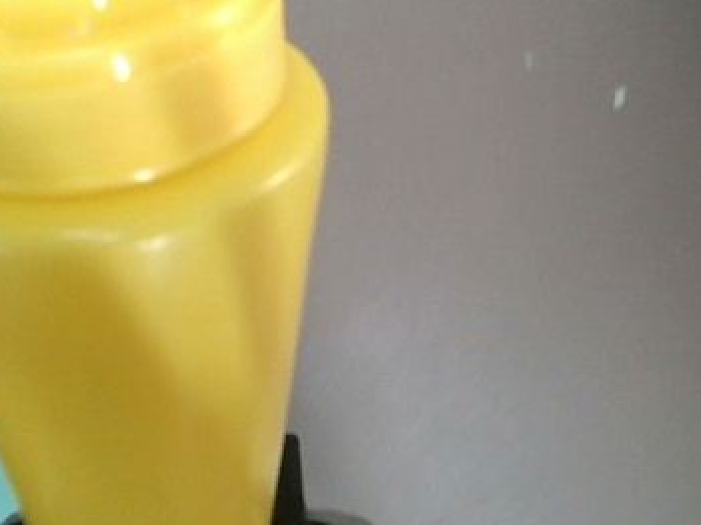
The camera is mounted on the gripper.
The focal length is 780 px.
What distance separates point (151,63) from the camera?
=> 148 millimetres
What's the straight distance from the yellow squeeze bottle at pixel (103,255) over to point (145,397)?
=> 24 millimetres
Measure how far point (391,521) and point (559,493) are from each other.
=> 68 millimetres
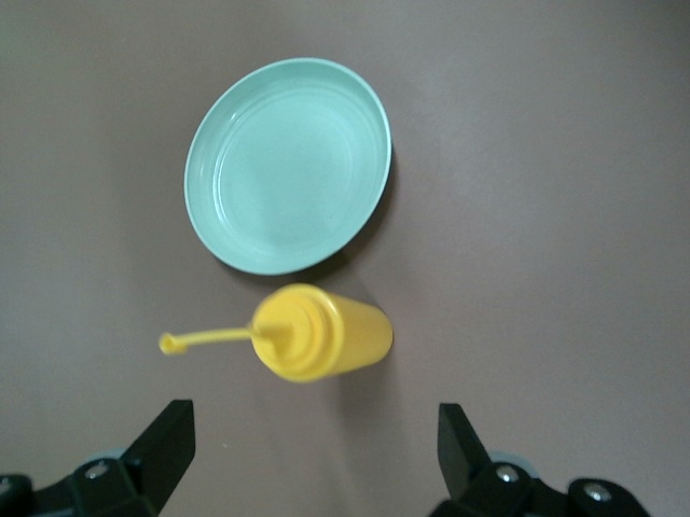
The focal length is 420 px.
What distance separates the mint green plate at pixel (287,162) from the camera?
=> 385 millimetres
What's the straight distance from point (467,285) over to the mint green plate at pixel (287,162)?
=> 195 millimetres
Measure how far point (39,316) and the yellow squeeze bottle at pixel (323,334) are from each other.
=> 418 millimetres
